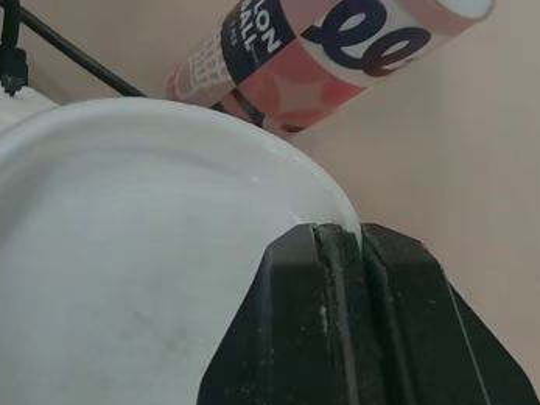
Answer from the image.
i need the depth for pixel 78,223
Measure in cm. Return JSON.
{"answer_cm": 9.7}

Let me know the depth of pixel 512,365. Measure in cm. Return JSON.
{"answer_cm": 6.5}

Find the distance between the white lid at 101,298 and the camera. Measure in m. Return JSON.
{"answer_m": 0.099}

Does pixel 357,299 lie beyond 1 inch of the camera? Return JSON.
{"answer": true}

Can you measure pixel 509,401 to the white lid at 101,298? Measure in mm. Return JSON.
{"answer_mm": 64}

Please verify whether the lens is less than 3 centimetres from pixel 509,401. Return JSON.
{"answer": false}

